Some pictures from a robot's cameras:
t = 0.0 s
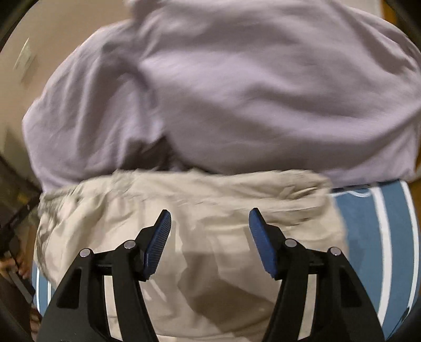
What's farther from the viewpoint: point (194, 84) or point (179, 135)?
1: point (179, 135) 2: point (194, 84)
1
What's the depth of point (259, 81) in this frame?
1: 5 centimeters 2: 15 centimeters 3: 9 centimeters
2
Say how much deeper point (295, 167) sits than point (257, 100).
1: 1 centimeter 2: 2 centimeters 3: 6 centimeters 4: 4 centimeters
3
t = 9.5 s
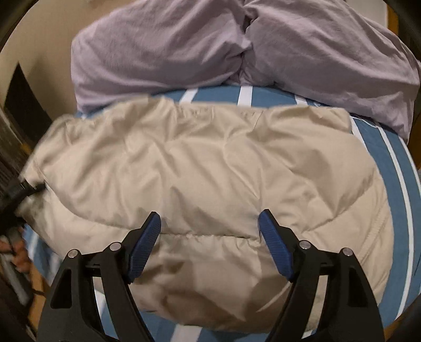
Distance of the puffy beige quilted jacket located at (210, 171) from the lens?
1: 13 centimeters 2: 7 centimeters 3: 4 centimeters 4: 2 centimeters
1
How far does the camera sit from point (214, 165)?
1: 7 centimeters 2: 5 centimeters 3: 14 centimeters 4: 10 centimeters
3
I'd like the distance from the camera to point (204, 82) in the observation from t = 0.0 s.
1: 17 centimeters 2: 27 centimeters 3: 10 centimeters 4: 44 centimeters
1
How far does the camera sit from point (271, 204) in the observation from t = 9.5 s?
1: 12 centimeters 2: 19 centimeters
1
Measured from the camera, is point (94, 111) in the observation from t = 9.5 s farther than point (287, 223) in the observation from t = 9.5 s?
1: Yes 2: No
1
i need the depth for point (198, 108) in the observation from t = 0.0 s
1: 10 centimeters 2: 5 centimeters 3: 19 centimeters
3
